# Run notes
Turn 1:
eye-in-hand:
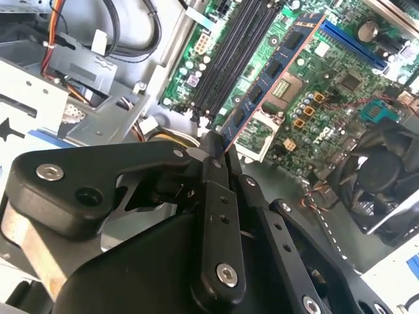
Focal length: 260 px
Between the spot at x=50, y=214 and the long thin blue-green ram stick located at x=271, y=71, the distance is 12.2 cm.
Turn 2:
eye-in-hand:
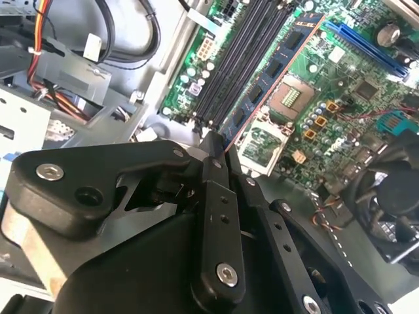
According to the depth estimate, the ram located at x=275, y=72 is 13.6 cm from the camera.
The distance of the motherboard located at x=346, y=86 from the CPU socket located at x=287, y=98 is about 6.3 cm.
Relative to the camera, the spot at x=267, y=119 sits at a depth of 28.7 cm.
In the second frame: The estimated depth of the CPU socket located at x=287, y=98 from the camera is 28.0 cm.
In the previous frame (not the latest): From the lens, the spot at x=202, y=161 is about 12.2 cm away.
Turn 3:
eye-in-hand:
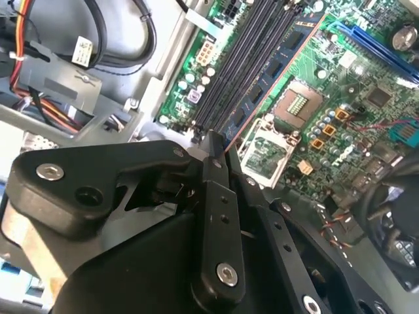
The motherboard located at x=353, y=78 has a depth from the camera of 24.6 cm.
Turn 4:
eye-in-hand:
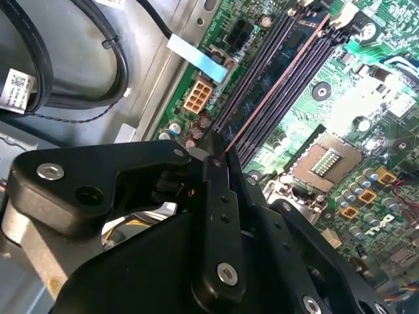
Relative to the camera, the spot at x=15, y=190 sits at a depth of 6.4 cm.
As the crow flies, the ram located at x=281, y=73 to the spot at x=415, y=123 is 10.2 cm.
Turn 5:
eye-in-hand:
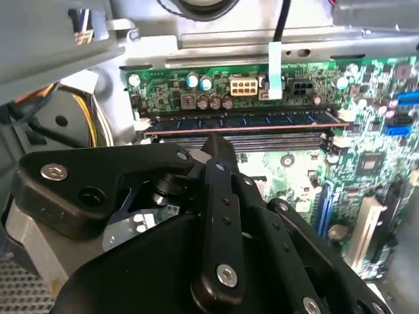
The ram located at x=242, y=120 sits 18.0 cm from the camera.
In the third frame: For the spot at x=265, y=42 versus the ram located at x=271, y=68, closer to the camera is the ram located at x=271, y=68.
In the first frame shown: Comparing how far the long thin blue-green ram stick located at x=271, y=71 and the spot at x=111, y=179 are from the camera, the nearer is the spot at x=111, y=179.
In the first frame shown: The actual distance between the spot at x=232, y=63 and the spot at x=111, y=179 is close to 24.1 cm.
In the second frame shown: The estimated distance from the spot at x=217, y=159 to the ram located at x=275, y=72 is 5.6 cm.
